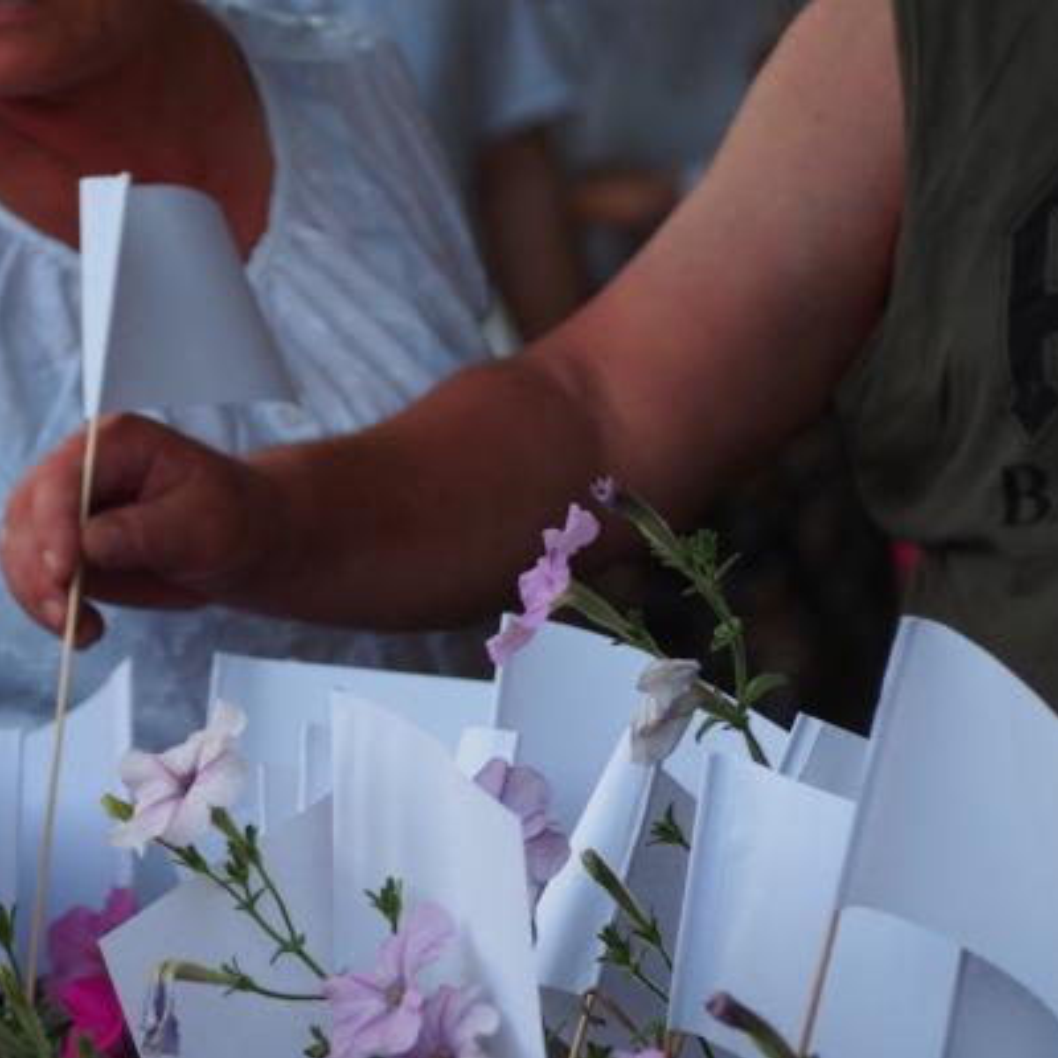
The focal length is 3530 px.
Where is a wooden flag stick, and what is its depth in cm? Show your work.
Pixel: (62, 715)
Endpoints: (30, 979), (93, 424)
Size in pixels = √((93 − 30)² + (979 − 424)²) = 559 px
Physical size ≈ 18.7 cm
Depth = focal length × physical size ÷ size in pixels = 3530 × 18.7 ÷ 559 = 118.1 cm
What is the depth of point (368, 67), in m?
1.91
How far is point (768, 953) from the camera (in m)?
0.99
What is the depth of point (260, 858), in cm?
99.0
